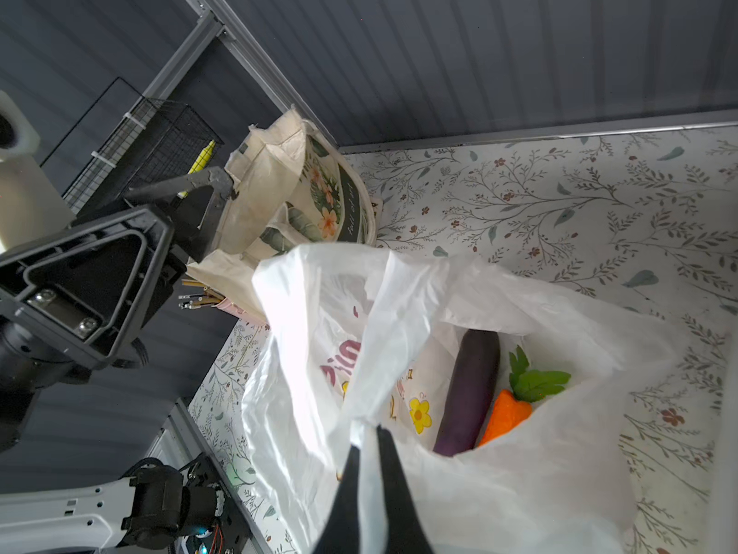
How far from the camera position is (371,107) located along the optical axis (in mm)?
701

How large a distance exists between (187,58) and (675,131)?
838 mm

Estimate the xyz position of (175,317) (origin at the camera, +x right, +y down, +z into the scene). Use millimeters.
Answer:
(-448, 88, 734)

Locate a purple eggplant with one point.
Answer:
(470, 388)

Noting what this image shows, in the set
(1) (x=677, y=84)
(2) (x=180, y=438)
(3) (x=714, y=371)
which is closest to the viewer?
(3) (x=714, y=371)

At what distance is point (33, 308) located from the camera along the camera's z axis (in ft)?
0.495

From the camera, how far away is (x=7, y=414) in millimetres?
231

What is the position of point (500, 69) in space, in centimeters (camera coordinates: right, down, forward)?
(21.0, -30.9, 48.3)

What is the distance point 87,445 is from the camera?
0.668 metres

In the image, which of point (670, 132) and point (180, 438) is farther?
point (180, 438)

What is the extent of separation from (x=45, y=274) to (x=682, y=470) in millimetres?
472

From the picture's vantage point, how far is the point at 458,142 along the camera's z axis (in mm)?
608

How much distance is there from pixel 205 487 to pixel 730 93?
909mm

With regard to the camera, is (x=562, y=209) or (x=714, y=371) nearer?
(x=714, y=371)

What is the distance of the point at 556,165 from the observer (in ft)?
1.513

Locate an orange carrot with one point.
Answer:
(506, 417)

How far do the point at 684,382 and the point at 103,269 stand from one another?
1.523 feet

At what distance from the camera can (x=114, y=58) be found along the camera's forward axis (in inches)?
22.41

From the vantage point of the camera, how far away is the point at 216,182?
0.733 ft
